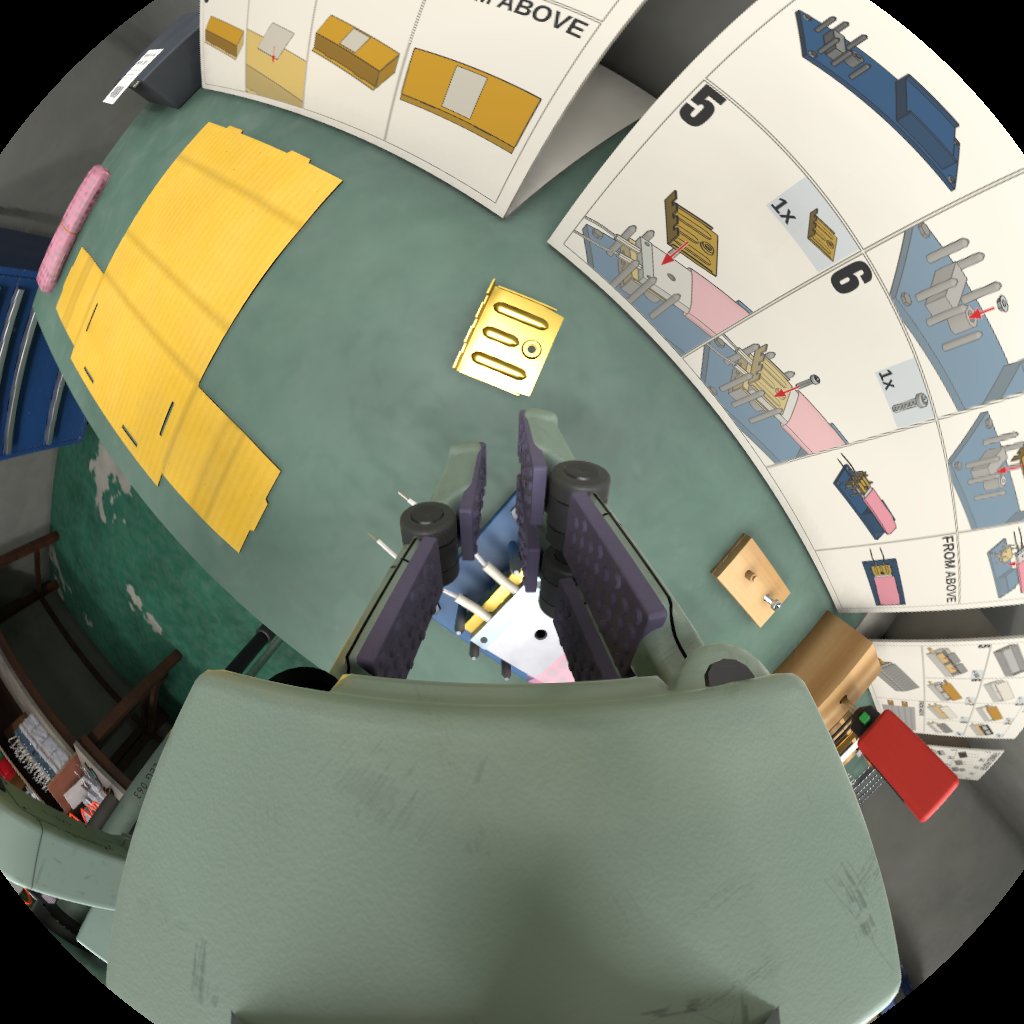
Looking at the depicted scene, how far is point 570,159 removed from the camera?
0.172 metres

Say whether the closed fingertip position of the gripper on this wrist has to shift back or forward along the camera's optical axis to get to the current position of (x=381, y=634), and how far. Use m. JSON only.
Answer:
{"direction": "back", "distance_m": 0.067}

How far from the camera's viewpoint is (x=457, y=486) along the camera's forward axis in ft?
0.355

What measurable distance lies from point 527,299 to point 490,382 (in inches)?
2.25

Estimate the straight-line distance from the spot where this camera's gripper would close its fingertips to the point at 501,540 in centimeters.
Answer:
10.6

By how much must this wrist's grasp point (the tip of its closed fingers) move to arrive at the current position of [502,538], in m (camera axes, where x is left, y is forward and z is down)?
(0.002, 0.102, 0.026)

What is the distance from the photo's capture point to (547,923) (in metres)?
0.017

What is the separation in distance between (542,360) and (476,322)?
45 millimetres

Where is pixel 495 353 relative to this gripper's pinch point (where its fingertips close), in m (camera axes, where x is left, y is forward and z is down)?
(0.006, 0.080, -0.085)

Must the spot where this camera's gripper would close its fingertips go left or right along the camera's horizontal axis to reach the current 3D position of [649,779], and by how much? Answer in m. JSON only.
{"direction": "right", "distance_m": 0.017}

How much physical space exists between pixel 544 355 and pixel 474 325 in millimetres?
45

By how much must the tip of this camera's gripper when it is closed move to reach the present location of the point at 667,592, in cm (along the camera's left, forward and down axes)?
(-2.9, -7.3, 2.3)

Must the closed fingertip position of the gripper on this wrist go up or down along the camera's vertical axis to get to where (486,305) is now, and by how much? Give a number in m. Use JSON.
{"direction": "up", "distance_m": 0.114}

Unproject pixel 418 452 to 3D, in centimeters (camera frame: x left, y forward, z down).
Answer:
(5.7, 22.4, -3.6)

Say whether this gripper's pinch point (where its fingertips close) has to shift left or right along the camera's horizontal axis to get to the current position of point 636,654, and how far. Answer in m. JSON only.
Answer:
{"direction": "right", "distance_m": 0.024}

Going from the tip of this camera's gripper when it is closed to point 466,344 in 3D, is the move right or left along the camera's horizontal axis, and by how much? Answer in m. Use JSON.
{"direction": "left", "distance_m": 0.023}

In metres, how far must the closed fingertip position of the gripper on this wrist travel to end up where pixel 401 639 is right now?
0.072

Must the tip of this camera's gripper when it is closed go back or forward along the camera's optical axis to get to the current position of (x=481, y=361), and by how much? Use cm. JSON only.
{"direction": "forward", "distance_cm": 7.9}

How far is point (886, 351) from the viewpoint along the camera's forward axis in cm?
10.8

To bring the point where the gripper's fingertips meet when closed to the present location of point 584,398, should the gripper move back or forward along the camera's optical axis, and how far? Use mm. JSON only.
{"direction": "forward", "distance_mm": 90}
